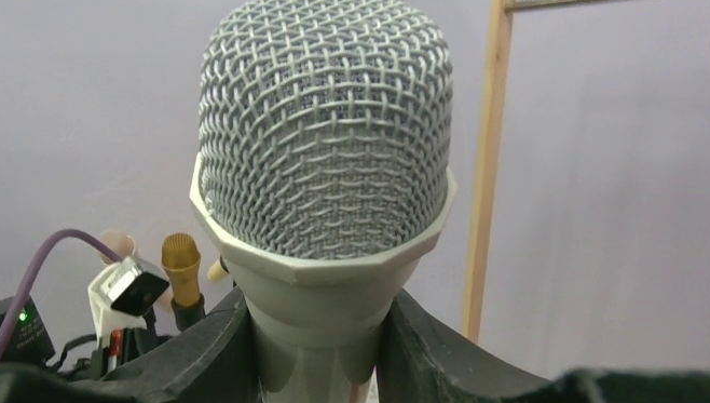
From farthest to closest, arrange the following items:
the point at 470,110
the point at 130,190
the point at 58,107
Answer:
the point at 470,110
the point at 130,190
the point at 58,107

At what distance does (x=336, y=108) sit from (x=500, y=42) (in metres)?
0.44

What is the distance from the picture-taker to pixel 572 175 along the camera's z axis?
64.0cm

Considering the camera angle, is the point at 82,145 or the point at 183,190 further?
the point at 183,190

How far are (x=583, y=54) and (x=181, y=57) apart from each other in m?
0.58

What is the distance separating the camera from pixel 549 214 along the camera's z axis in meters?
0.68

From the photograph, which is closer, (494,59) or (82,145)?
(494,59)

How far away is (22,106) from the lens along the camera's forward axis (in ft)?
2.09

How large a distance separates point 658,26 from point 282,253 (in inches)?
24.04

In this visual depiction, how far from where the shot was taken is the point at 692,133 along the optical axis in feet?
1.71

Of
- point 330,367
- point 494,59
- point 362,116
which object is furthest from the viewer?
point 494,59

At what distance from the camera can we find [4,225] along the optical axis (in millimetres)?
652

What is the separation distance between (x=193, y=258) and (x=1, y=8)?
43.3 cm

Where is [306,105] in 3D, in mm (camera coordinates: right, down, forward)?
(-8, -15, 72)

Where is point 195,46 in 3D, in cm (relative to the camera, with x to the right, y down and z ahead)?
(-25.6, -24.7, 74.4)

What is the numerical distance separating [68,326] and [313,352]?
0.80 meters

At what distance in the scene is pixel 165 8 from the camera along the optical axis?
709 mm

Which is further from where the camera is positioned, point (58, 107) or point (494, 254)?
point (494, 254)

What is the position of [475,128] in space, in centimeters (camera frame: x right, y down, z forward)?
(19.3, -11.8, 78.3)

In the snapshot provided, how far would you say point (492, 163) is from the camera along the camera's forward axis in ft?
1.65

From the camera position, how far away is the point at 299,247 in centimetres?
8.0

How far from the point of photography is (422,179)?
84 millimetres
